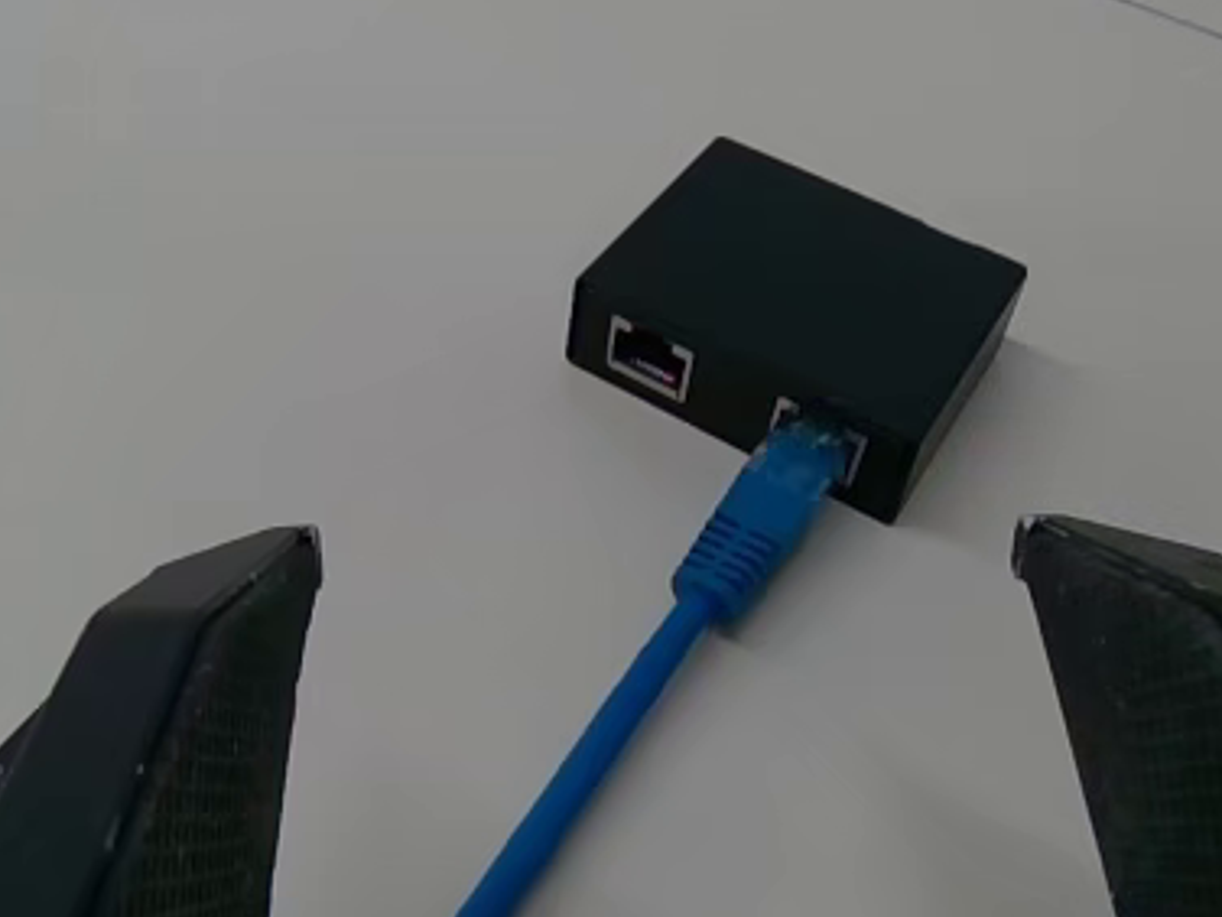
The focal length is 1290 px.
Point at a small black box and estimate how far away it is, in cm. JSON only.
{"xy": [765, 294], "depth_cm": 17.9}
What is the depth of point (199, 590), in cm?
8.2
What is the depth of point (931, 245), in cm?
18.7
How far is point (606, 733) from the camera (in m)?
0.145
